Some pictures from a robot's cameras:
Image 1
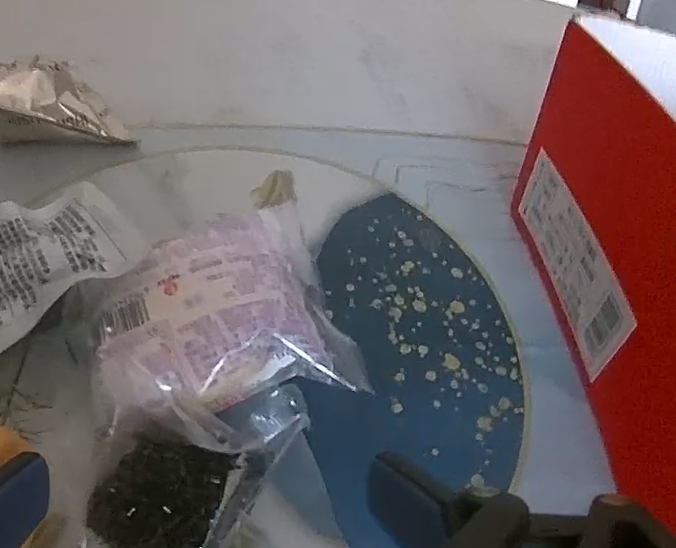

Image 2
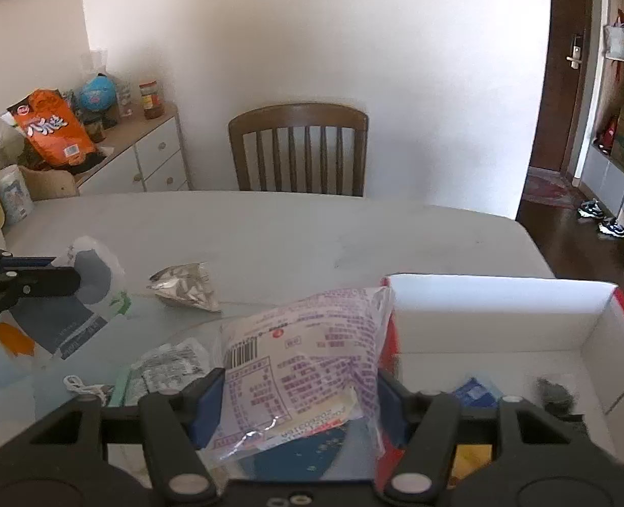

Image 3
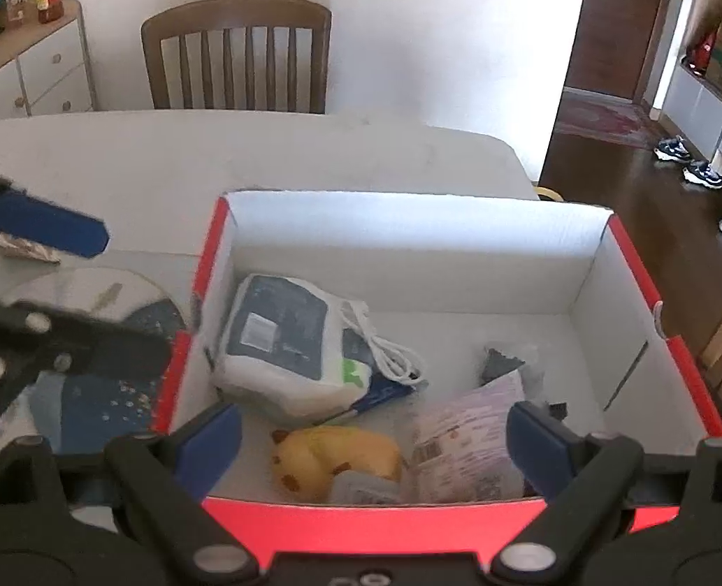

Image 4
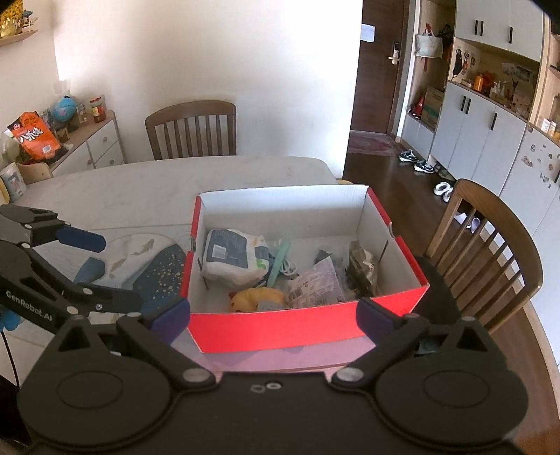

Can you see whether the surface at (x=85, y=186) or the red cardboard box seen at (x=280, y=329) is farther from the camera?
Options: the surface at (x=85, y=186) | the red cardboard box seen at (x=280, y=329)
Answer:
the surface at (x=85, y=186)
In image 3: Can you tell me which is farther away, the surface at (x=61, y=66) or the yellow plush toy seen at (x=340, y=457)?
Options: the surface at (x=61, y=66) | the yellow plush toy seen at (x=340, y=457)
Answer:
the surface at (x=61, y=66)
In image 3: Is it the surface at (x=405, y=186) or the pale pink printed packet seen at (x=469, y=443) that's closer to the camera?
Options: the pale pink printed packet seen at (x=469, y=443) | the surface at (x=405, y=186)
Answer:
the pale pink printed packet seen at (x=469, y=443)
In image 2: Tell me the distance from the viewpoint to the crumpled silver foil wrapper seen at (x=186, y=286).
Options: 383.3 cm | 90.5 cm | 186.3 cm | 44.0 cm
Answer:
44.0 cm
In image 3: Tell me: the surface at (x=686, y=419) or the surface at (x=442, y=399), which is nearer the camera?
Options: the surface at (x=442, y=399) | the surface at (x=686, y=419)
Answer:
the surface at (x=686, y=419)
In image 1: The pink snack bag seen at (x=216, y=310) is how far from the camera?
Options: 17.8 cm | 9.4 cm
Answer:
17.8 cm
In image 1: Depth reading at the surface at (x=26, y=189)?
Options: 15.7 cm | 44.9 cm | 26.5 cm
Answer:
26.5 cm
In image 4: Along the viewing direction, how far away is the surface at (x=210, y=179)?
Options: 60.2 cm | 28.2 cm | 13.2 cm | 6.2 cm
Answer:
60.2 cm
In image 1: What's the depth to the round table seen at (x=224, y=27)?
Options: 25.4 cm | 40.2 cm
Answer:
40.2 cm
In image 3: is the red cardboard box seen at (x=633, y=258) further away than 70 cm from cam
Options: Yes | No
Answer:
No
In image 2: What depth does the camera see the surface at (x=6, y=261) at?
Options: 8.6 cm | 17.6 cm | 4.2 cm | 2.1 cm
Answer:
17.6 cm
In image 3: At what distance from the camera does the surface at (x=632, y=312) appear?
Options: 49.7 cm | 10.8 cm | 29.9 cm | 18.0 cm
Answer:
29.9 cm
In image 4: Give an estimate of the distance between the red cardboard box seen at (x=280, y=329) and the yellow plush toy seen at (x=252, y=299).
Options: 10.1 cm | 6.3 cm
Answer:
6.3 cm
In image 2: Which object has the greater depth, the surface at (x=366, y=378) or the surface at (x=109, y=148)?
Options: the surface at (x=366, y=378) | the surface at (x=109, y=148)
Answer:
the surface at (x=109, y=148)
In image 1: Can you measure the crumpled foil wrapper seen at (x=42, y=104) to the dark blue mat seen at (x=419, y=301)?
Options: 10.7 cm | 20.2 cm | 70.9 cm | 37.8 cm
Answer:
20.2 cm
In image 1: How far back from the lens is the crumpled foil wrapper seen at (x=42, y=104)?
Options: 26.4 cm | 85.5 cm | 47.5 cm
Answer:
26.4 cm
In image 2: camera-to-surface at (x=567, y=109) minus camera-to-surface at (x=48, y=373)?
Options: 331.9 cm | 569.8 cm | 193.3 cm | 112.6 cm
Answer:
193.3 cm
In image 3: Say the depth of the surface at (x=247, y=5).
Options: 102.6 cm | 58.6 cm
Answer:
102.6 cm
